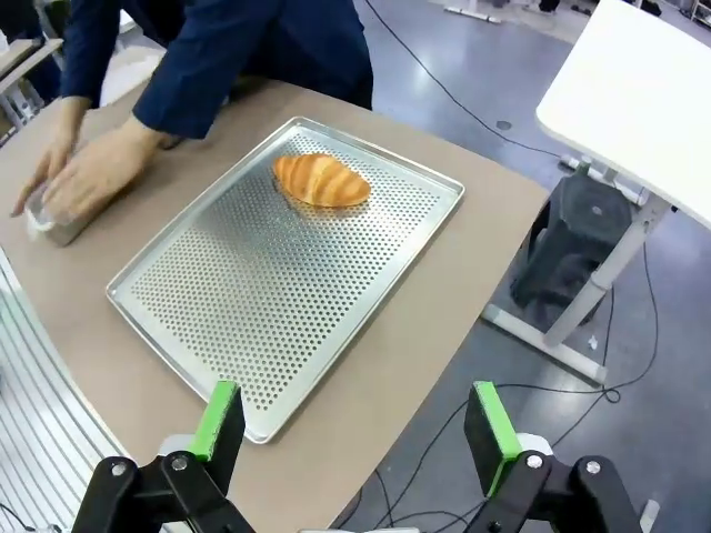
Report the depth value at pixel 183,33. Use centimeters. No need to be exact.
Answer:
The depth is 41 cm.
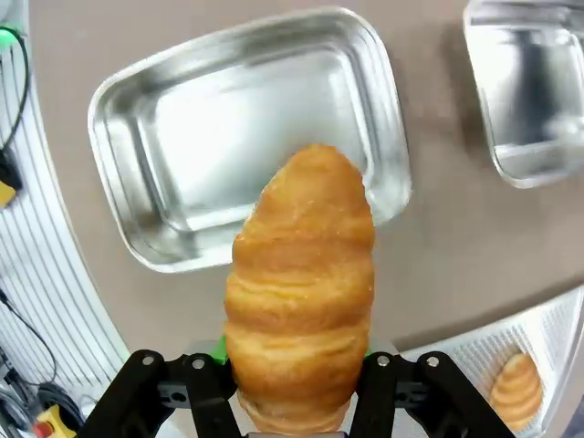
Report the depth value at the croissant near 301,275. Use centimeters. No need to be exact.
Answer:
The depth is 10 cm.
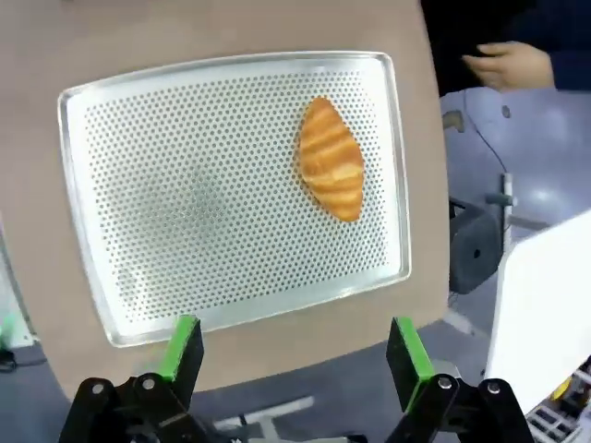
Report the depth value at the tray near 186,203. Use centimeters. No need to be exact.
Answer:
The depth is 36 cm.
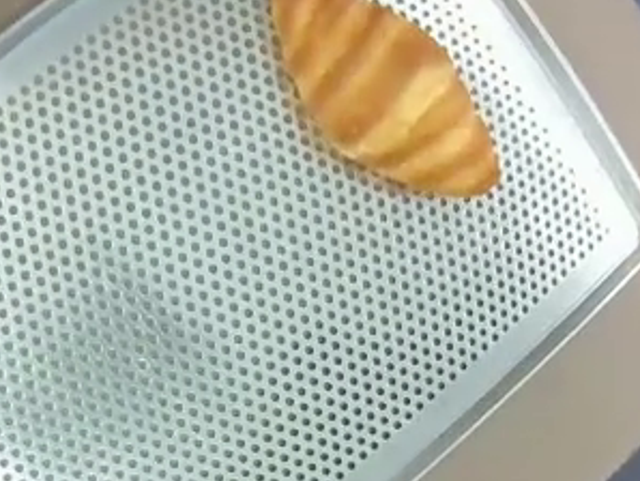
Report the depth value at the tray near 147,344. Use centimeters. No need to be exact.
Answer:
The depth is 37 cm.
